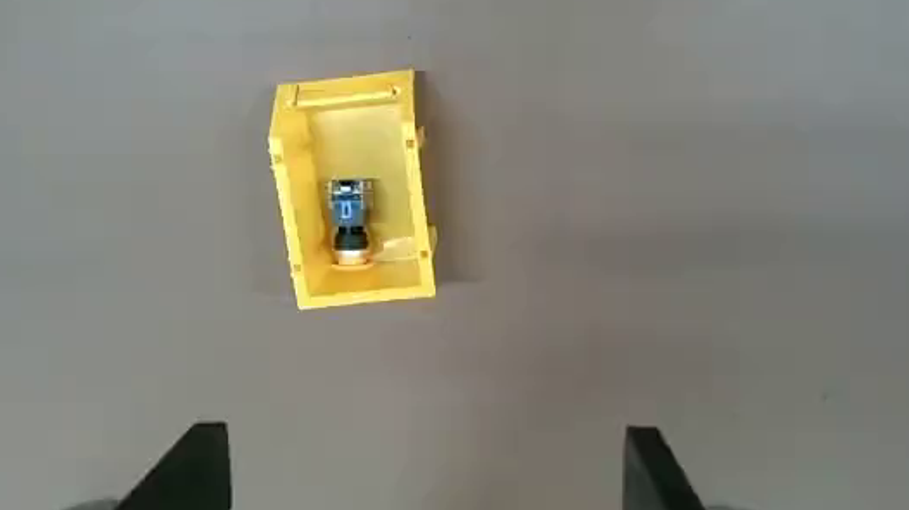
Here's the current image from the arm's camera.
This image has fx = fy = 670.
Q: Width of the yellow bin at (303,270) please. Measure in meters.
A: 0.112 meters
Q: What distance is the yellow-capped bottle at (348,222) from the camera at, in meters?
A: 0.561 meters
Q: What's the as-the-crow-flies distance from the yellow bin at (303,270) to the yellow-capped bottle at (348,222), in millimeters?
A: 59 millimeters
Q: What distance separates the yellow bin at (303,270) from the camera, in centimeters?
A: 52.7 centimeters
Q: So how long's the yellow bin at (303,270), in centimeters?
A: 18.6 centimeters
